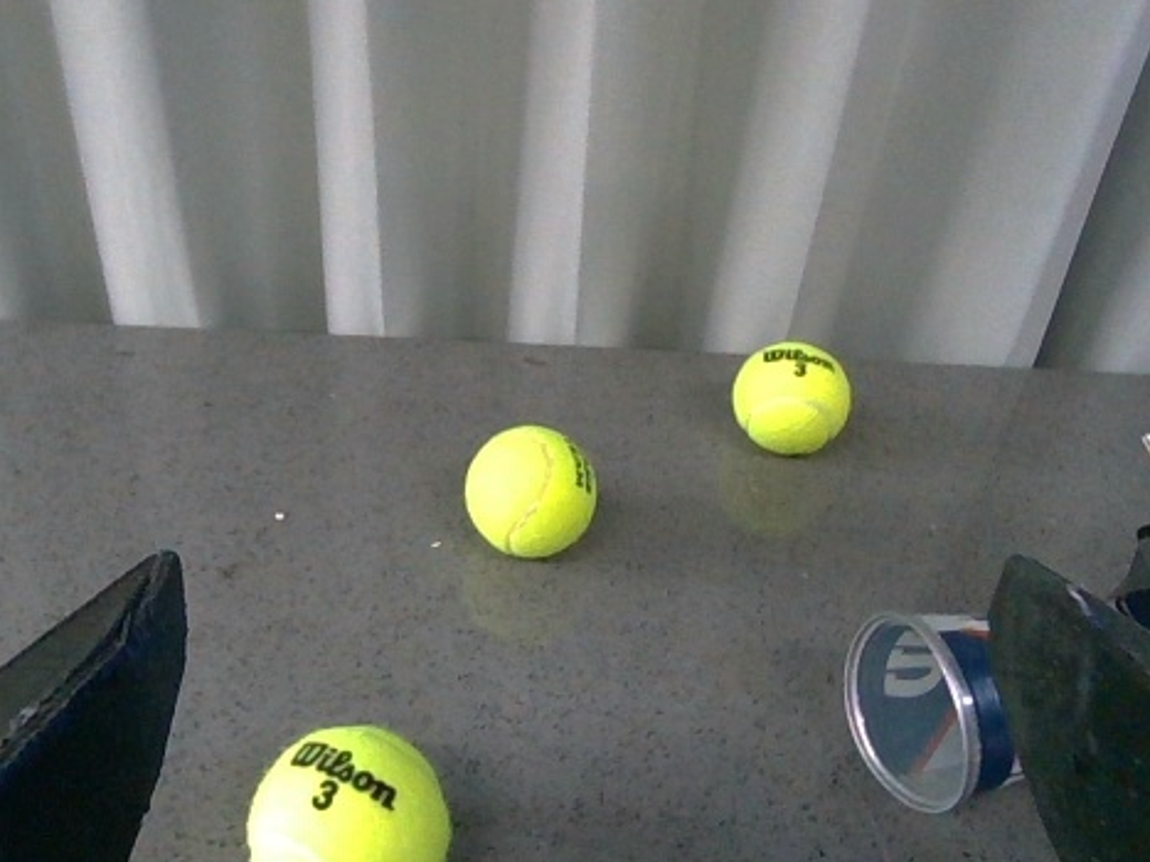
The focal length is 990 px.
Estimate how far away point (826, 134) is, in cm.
62.0
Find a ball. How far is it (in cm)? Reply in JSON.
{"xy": [350, 823], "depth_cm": 31.3}
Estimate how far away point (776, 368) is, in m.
0.592
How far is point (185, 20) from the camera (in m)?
0.605
